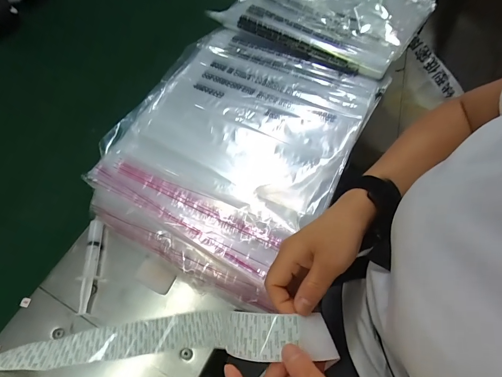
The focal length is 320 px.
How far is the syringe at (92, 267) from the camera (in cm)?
42.4
